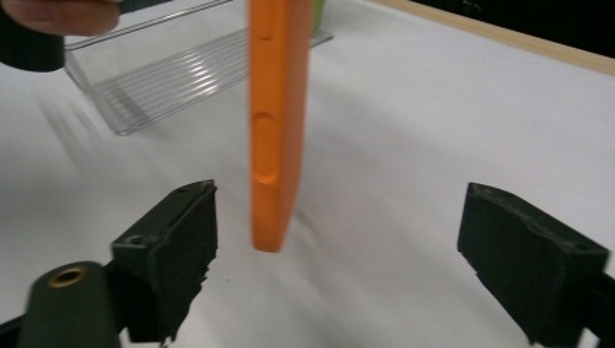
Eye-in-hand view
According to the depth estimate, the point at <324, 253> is 18 cm from the camera.
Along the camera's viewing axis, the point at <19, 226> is 20 cm out.
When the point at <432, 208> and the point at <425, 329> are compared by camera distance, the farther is the point at <432, 208>.
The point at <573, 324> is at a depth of 7 cm.
